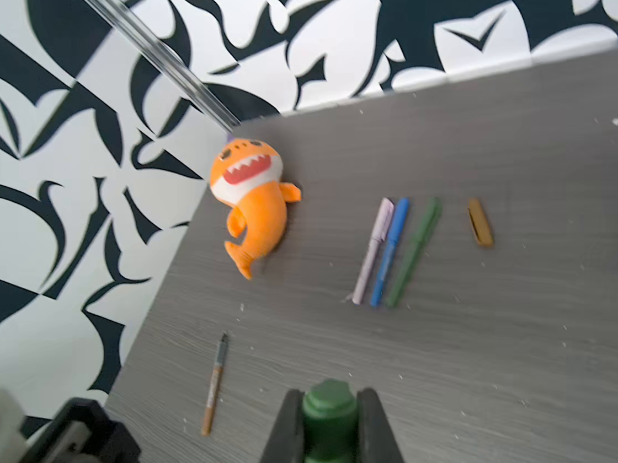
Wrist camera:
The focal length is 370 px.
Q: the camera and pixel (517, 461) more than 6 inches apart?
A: Yes
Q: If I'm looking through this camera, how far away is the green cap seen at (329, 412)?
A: I'd say 8.3 centimeters.
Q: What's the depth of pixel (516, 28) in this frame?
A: Maybe 47.1 centimeters.
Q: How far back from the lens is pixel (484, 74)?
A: 52.8 centimeters from the camera.
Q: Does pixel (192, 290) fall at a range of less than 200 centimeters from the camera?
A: Yes
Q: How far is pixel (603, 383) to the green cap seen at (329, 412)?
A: approx 33.3 centimeters
